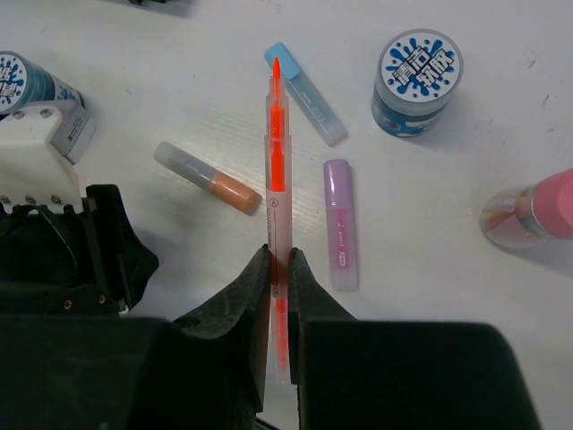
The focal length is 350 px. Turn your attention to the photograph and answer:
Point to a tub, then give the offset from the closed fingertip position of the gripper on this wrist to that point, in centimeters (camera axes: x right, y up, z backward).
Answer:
(416, 82), offset (9.9, 11.8, -11.6)

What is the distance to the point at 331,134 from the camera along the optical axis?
333 millimetres

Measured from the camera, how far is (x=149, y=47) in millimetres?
387

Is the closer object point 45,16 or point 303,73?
point 303,73

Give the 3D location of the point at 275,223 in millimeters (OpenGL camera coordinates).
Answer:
(-7, -4, -136)

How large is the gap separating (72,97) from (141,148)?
0.094 metres

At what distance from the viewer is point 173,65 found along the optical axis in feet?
1.243

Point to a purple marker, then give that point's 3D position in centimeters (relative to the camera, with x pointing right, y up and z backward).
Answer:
(339, 224), at (4.0, -1.1, -31.4)

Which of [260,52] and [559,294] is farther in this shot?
[260,52]

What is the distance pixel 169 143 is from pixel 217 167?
2.22 inches

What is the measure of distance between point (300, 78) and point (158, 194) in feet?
0.605

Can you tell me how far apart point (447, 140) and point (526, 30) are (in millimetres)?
130

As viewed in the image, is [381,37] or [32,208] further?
[381,37]

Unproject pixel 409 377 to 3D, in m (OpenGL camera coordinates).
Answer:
(0.010, -0.014, -0.031)

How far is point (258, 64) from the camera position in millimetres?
364

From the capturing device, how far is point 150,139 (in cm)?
37.1

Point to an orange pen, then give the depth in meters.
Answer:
(277, 170), 0.131 meters

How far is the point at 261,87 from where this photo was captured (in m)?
0.359

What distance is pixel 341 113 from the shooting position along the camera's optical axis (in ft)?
1.125

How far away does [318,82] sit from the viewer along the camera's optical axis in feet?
1.152

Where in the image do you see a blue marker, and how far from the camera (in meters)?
(304, 94), 0.338 meters
